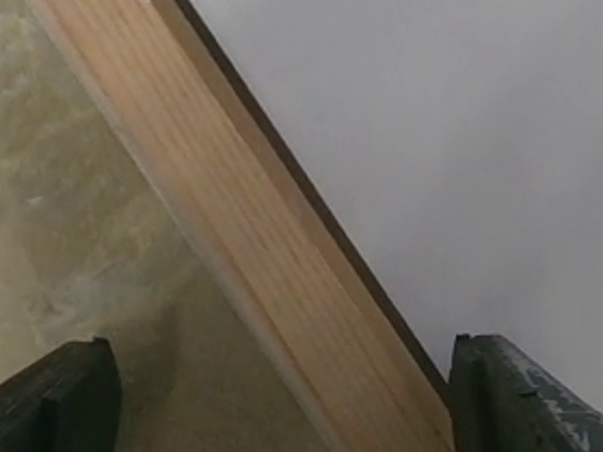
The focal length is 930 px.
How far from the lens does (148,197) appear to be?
153mm

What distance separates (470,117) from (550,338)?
4.1 centimetres

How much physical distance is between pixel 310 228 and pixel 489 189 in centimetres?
3.2

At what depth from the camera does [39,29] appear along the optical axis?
5.92 inches

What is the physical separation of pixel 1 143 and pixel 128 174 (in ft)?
0.068

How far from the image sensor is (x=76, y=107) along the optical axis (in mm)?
152

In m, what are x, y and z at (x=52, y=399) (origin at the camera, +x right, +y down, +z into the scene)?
(-0.031, 0.021, 0.117)

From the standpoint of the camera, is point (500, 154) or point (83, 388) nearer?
point (83, 388)

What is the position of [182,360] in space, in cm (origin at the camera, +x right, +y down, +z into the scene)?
(-1.9, 2.2, 15.4)

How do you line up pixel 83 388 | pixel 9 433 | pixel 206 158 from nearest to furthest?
pixel 9 433 → pixel 83 388 → pixel 206 158

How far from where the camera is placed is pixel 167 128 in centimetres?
15.1

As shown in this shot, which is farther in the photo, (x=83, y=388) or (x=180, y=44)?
(x=180, y=44)

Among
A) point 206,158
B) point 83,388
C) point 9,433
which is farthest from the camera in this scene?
point 206,158

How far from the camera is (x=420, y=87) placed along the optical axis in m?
0.159

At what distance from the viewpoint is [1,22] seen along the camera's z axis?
0.491 feet

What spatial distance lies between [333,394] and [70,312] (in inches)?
1.76

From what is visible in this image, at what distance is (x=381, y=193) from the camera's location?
0.520ft

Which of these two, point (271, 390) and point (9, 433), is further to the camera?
point (271, 390)

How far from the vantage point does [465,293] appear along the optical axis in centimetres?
16.0

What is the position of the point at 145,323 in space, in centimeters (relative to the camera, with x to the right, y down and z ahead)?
(-2.5, 1.6, 15.3)

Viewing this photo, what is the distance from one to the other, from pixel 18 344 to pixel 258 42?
63 millimetres

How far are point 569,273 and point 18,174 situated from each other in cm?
9.4

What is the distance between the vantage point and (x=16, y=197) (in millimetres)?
150
